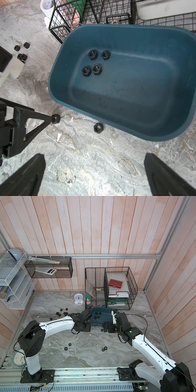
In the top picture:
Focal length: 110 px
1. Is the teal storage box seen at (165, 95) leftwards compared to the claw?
nope
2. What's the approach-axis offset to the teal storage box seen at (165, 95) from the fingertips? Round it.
Approximately 0.13 m.
